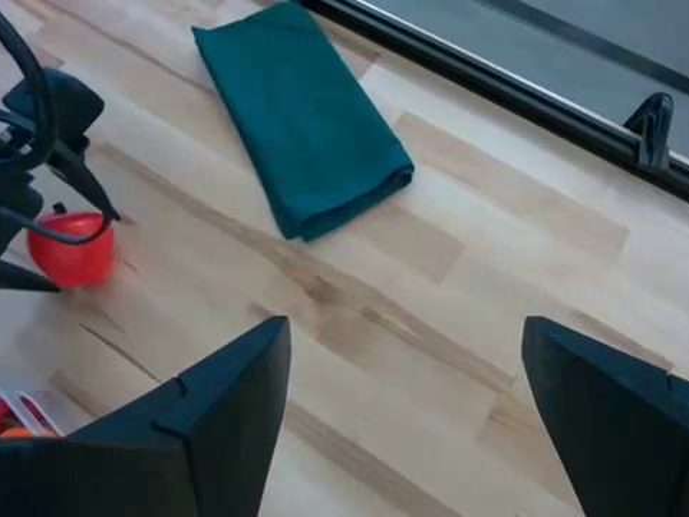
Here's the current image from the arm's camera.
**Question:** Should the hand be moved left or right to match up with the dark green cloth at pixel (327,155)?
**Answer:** Left.

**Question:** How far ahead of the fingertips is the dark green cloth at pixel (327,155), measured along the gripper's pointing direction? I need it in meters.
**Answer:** 0.309 meters.

